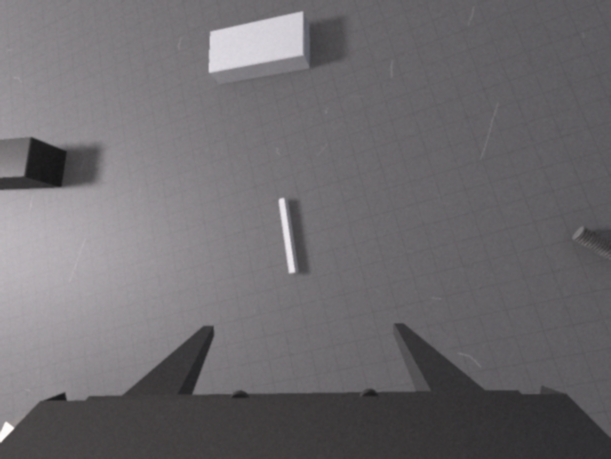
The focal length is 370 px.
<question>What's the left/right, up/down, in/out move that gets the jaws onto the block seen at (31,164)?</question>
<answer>0.238 meters left, 0.051 meters up and 0.189 meters forward to reach the block seen at (31,164).</answer>
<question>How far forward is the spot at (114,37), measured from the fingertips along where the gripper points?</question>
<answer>0.264 meters ahead.</answer>
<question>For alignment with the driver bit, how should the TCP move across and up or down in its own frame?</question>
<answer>Slide 0.011 meters left and 0.004 meters up.</answer>
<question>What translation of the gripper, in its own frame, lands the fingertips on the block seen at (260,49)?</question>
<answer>0.034 meters left, 0.142 meters up and 0.181 meters forward.</answer>
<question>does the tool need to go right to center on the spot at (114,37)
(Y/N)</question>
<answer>N</answer>
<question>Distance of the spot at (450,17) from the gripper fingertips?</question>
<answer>Something like 0.256 meters.</answer>
